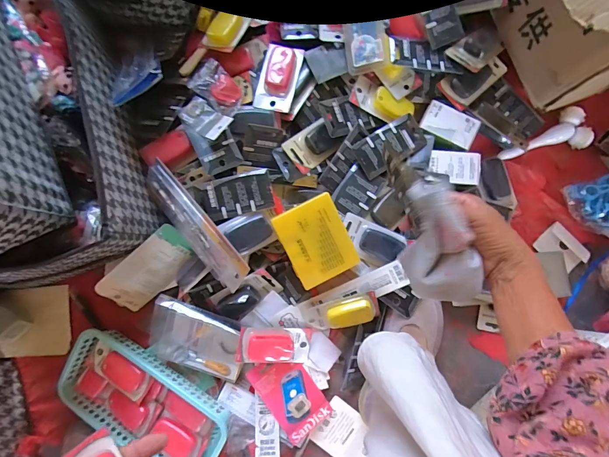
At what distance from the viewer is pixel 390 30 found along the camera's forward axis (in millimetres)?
533

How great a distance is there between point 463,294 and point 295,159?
293 millimetres

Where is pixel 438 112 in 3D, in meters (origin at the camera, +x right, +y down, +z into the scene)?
(0.209, -0.181, 0.540)

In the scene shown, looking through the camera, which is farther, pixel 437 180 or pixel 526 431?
pixel 437 180

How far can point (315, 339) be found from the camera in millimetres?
532

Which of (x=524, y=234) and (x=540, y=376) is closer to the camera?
(x=540, y=376)

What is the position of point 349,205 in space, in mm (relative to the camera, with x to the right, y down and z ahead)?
(68, -34, 524)

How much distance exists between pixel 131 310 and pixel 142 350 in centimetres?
7.1

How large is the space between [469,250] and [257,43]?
1.451 feet

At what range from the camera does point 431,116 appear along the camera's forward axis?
0.541 m

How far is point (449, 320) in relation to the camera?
55.3cm

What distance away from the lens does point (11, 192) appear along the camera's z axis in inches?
12.91

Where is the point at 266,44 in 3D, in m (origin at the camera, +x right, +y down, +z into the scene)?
(-0.061, -0.295, 0.554)

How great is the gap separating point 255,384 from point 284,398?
0.047 meters

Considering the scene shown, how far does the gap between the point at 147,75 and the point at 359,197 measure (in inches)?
13.23

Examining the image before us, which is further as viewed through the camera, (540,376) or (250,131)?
(250,131)

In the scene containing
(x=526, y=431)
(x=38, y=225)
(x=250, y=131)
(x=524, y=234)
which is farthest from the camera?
(x=524, y=234)

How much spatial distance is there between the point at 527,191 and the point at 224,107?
0.496 m

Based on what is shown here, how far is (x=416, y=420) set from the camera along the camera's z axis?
0.279 metres

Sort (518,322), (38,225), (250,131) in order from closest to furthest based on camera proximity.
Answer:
(518,322) → (38,225) → (250,131)

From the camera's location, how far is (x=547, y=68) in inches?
19.46

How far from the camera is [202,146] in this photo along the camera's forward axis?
0.500 m

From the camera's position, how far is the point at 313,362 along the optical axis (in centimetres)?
53.1
